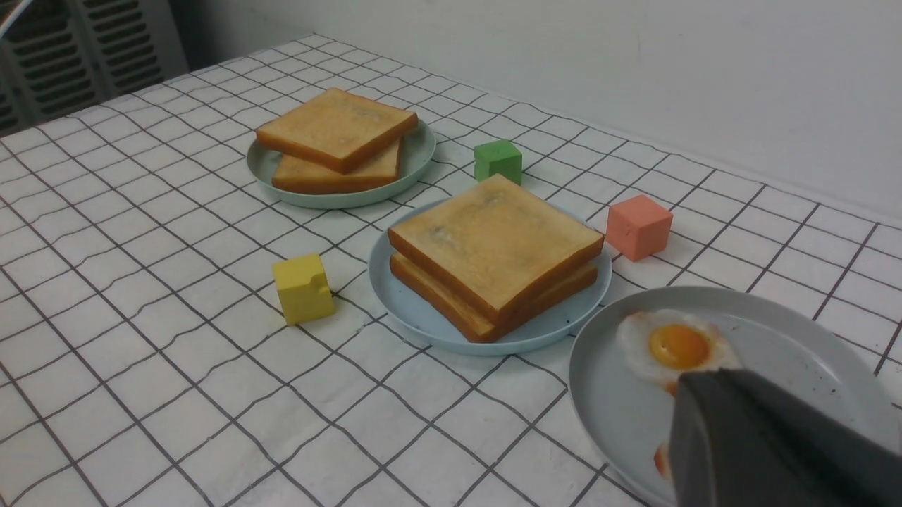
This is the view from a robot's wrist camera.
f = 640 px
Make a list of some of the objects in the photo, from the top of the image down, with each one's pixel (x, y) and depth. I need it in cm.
1. toasted bread slice: [337, 130], 63.3 cm
2. light gray plate: [418, 146], 66.4 cm
3. green cube: [502, 157], 58.9 cm
4. toasted bread slice: [292, 174], 59.9 cm
5. pink cube: [638, 227], 50.1 cm
6. toasted bread slice: [498, 246], 46.9 cm
7. yellow cube: [301, 285], 45.5 cm
8. light gray plate: [419, 317], 47.1 cm
9. toasted bread slice: [473, 325], 44.0 cm
10. fried egg: [658, 346], 43.1 cm
11. light gray plate: [627, 417], 39.6 cm

